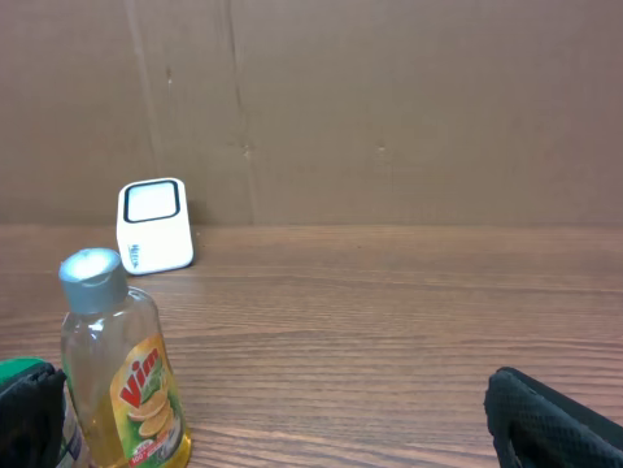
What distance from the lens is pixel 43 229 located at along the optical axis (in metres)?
0.684

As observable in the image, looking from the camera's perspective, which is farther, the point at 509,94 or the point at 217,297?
the point at 509,94

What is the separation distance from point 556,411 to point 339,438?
25.3 cm

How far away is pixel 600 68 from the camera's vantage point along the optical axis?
1.682ft

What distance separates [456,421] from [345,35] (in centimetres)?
44.9

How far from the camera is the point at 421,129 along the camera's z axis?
0.567 meters

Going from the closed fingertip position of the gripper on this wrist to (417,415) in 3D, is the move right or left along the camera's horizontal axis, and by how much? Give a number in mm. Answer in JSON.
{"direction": "right", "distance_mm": 84}

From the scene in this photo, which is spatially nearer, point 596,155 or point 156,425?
point 156,425

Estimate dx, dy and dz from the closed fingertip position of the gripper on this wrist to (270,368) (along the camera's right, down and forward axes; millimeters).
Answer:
(-30, 83, 272)

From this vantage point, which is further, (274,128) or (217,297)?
(274,128)

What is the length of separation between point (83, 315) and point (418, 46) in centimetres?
48.7

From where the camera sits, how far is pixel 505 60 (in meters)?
0.521

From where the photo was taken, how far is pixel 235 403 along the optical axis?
1.087ft

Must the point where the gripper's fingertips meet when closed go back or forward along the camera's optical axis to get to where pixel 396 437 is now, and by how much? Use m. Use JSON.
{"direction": "forward", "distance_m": 0.206}

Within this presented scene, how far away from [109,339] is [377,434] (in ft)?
0.642

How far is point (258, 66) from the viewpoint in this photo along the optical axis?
560 millimetres

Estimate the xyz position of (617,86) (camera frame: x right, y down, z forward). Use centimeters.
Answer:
(36.3, -17.5, 51.8)

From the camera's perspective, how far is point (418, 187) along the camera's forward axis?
60.1cm

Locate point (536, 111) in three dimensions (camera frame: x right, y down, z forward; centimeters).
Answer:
(28.1, -15.4, 54.0)

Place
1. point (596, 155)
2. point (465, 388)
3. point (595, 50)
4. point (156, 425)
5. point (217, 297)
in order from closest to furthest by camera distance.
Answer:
point (156, 425) < point (465, 388) < point (217, 297) < point (595, 50) < point (596, 155)

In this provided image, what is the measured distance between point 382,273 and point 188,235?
0.802 ft

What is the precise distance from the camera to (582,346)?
0.377 metres

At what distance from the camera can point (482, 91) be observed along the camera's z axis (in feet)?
1.768

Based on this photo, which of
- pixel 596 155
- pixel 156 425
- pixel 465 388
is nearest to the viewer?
pixel 156 425

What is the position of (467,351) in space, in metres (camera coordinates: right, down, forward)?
(0.137, 0.103, 0.377)

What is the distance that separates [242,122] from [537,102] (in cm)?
38.4

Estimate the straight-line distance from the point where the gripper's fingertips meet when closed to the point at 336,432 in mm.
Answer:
238
